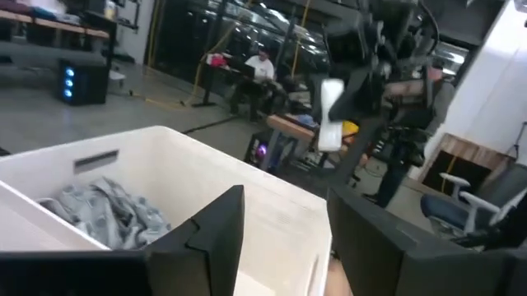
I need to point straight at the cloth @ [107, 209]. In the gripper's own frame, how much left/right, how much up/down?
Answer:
218mm to the left; 136mm down.
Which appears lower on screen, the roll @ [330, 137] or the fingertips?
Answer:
The fingertips.
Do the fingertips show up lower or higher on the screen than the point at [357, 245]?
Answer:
Higher.
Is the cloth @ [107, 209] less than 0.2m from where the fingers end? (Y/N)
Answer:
N.
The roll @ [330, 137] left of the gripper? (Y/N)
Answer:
N.
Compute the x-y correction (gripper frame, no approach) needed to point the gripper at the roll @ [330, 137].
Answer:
63mm to the right; 34mm down.
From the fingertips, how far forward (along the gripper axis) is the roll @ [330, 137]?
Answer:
Approximately 193mm.
